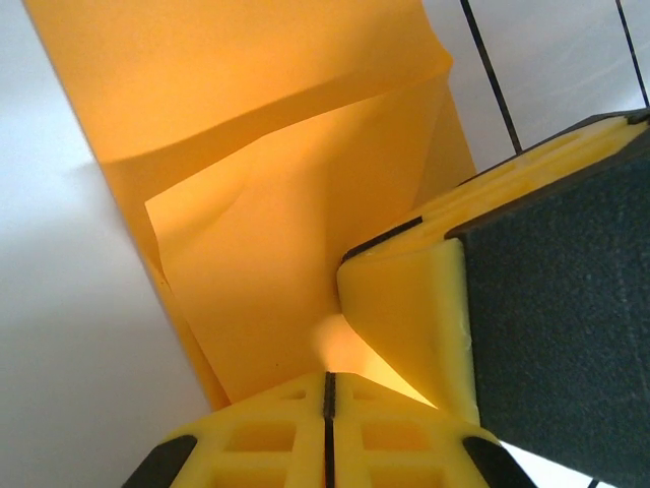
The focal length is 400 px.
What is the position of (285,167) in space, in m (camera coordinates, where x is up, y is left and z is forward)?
(0.018, 0.009, 0.094)

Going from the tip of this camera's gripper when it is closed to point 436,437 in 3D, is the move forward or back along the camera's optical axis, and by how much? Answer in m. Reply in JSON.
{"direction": "back", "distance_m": 0.030}

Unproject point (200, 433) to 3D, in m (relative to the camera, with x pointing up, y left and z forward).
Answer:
(-0.030, 0.020, 0.065)

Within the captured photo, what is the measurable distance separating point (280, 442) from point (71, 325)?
4.3cm

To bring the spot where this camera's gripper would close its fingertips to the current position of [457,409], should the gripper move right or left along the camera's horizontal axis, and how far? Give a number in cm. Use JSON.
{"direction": "right", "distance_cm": 2.2}

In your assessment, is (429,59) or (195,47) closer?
(195,47)

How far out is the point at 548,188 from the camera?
0.058 metres

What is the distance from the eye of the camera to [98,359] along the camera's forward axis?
74 millimetres

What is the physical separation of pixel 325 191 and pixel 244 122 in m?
0.025

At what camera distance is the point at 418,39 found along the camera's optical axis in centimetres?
11.6

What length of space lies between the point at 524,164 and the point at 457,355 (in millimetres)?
45

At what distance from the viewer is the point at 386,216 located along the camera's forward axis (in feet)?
0.351

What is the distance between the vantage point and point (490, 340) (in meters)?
0.063

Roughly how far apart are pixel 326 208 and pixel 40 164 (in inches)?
2.30

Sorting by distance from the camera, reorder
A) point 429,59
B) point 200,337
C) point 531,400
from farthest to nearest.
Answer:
point 429,59 > point 200,337 > point 531,400

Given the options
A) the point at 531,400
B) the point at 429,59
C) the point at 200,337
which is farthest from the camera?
the point at 429,59

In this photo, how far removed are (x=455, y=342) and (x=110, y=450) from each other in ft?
0.216

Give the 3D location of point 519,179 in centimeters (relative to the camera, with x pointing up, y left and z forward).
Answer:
(1.3, -3.7, 7.5)

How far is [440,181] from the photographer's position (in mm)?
117

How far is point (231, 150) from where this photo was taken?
0.088 metres

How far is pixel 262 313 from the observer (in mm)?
89

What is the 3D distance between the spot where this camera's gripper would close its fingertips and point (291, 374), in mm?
10

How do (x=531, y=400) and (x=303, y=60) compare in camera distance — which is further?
(x=303, y=60)

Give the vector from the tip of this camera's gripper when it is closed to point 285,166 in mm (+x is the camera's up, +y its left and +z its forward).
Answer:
(53, 10, 0)

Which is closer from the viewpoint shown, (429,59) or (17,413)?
(17,413)

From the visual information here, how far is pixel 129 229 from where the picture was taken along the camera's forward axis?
0.077 metres
